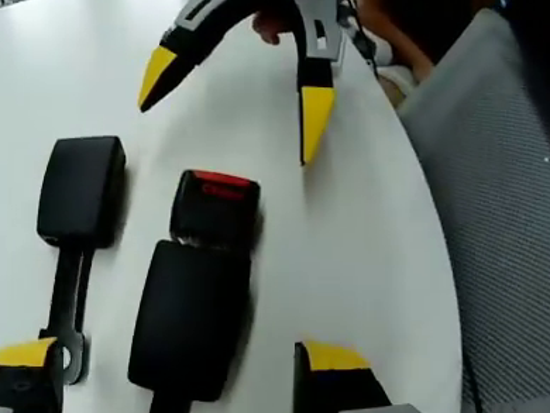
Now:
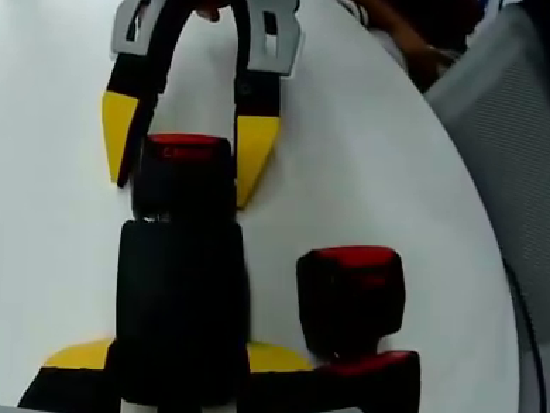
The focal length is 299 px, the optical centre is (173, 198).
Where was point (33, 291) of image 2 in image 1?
[27, 174]
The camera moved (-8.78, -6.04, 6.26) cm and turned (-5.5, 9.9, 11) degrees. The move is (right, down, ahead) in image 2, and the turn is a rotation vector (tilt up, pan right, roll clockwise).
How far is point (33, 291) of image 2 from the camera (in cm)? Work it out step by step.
In image 1: (27, 174)
Lens distortion: too large to triangulate
Depth: about 13.5 cm
